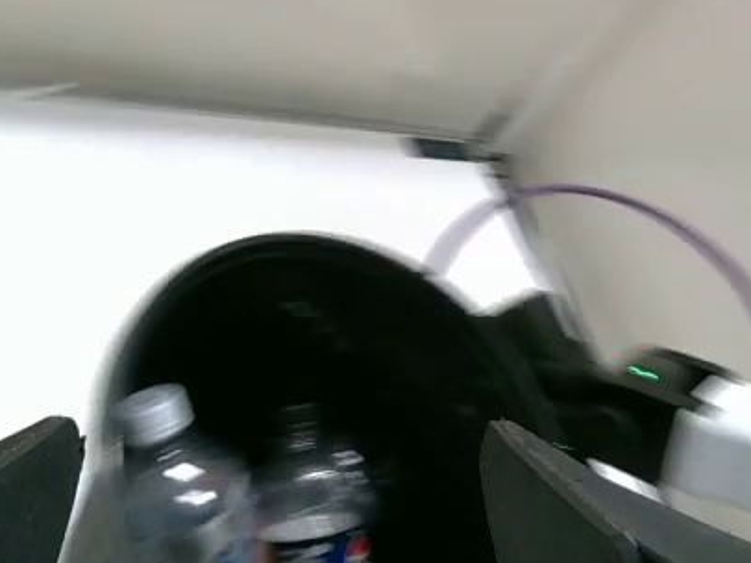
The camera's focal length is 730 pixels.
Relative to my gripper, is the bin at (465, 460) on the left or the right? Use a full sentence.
From the hand's current position, the bin at (465, 460) is to the right.

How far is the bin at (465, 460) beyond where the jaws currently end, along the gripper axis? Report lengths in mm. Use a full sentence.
Along where the gripper points, the separation between its tips and the bin at (465, 460) is 136 mm.

